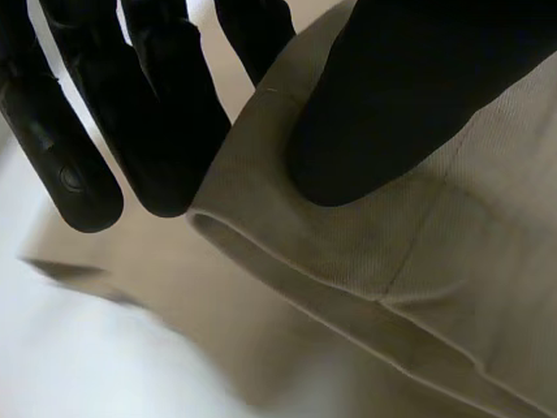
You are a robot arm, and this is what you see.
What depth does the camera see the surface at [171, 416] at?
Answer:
It's roughly 0.257 meters from the lens.
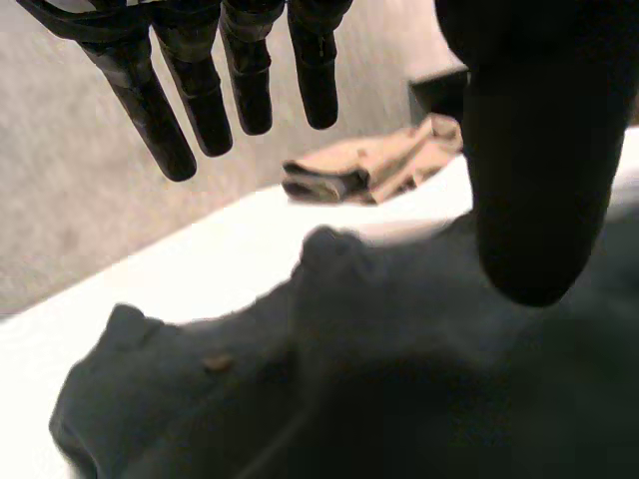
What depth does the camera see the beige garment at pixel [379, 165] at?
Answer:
It's roughly 0.523 meters from the lens.
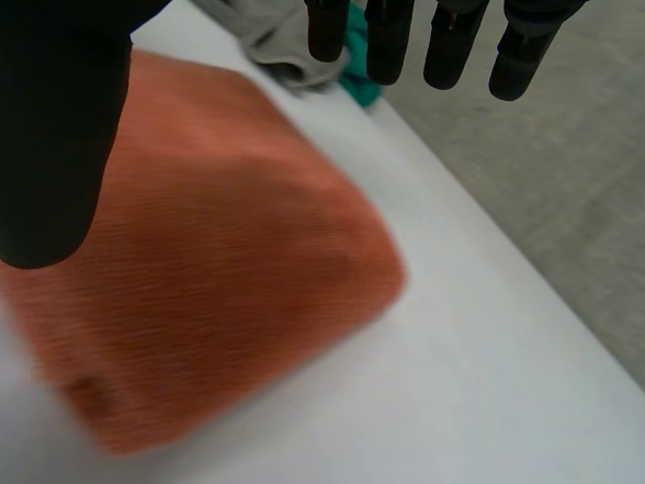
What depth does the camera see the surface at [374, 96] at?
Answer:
It's roughly 0.626 meters from the lens.
